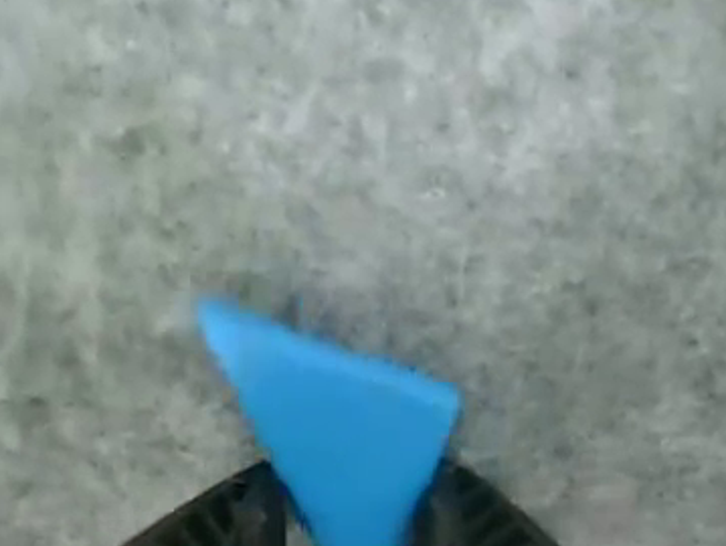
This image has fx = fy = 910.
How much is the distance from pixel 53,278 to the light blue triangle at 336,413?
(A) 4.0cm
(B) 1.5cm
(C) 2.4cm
(A)
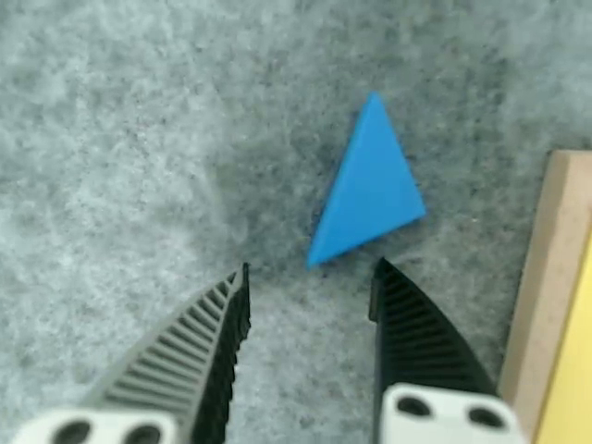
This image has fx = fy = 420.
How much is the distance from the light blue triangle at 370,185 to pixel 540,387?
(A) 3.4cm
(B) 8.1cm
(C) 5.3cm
(B)
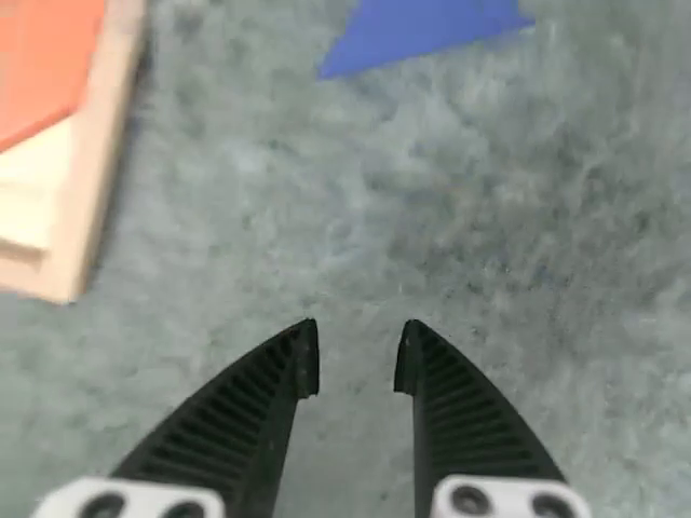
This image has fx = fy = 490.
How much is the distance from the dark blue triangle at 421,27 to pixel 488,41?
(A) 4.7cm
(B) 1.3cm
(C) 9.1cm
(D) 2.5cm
(D)
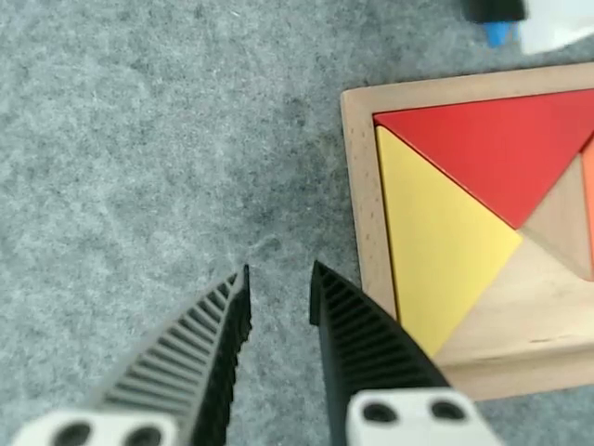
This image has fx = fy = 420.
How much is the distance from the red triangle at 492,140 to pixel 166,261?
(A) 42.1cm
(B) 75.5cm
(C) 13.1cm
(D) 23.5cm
(C)
